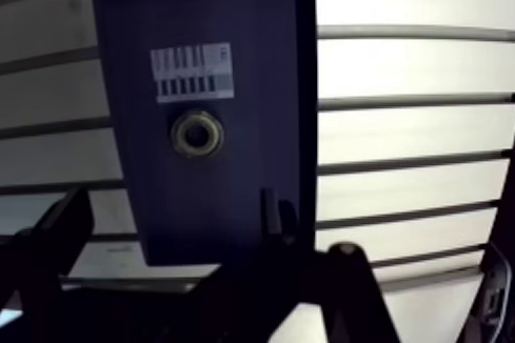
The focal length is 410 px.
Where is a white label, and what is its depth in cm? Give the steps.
Position in the image: (192, 68)
Endpoints: (154, 75), (231, 70)
Apparent size = sqrt((231 - 154)**2 + (75 - 70)**2) = 77 px
Physical size ~ 5.0 cm
Depth = focal length * physical size / apparent size = 410 * 5.0 / 77 = 26.6 cm
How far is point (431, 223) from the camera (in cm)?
31.8
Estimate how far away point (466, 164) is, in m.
0.294
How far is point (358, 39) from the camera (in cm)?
24.9
